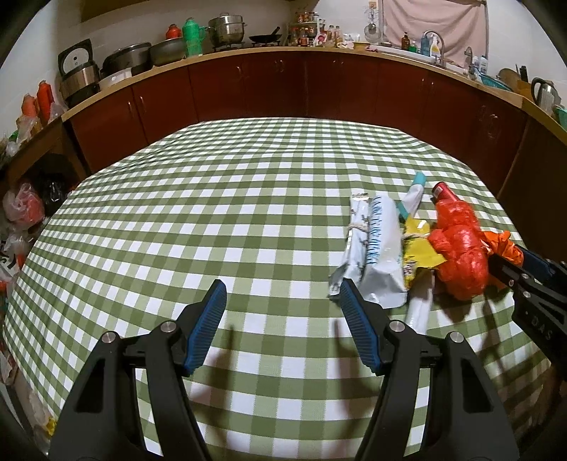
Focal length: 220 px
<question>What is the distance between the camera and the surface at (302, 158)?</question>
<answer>286 millimeters.</answer>
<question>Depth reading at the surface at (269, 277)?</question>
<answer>166 millimeters.</answer>
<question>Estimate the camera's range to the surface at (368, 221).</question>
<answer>182 millimeters.</answer>
